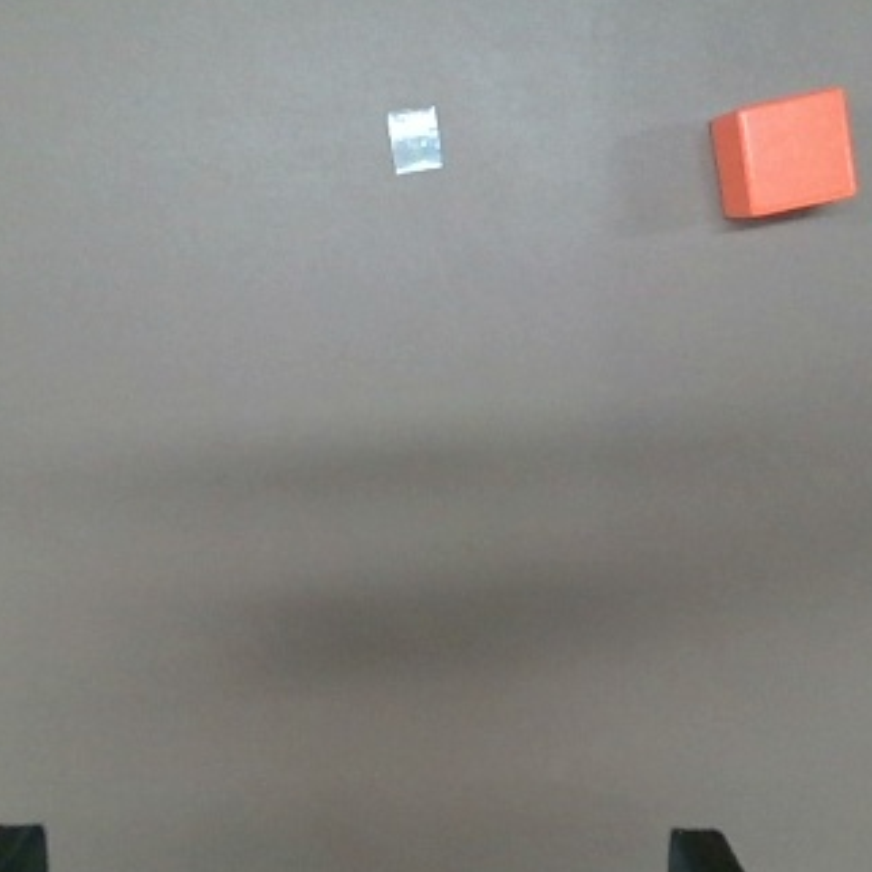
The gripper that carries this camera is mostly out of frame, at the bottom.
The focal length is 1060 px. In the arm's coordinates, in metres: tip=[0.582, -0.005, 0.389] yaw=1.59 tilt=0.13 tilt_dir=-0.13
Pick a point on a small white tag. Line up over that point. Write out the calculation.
Small white tag: pixel (414, 142)
Spot straight below the gripper: (420, 409)
Offset right in the picture ≈ 0.000 m
Offset up in the picture ≈ 0.136 m
Picture right, in the arm's axes = (cos(yaw), sin(yaw)) = (cos(1.59), sin(1.59)) = (-0.019, 1.000)
Picture up, in the arm's axes = (-sin(yaw), cos(yaw)) = (-1.000, -0.019)
Move = offset right × picture right + offset up × picture up = 0.000 × (-0.019, 1.000) + 0.136 × (-1.000, -0.019) = (-0.136, -0.003) m
Goal = tip + move = (0.582, -0.005) + (-0.136, -0.003) = (0.446, -0.008) m
Length of the move = √((-0.136)² + (-0.003)²) = 0.136 m
Lined up before moving (within 0.02 m)? 0.136 ≥ 0.02, so no
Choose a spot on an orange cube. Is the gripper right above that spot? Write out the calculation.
Orange cube: pixel (783, 150)
Spot straight below the gripper: (420, 409)
Offset right in the picture ≈ 0.170 m
Offset up in the picture ≈ 0.125 m
Picture right, in the arm's axes = (cos(yaw), sin(yaw)) = (cos(1.59), sin(1.59)) = (-0.019, 1.000)
Picture up, in the arm's axes = (-sin(yaw), cos(yaw)) = (-1.000, -0.019)
Move = offset right × picture right + offset up × picture up = 0.170 × (-0.019, 1.000) + 0.125 × (-1.000, -0.019) = (-0.128, 0.168) m
Goal = tip + move = (0.582, -0.005) + (-0.128, 0.168) = (0.454, 0.163) m
Length of the move = √((-0.128)² + 0.168²) = 0.211 m
Lined up (within 0.02 m)? 0.211 ≥ 0.02, so no
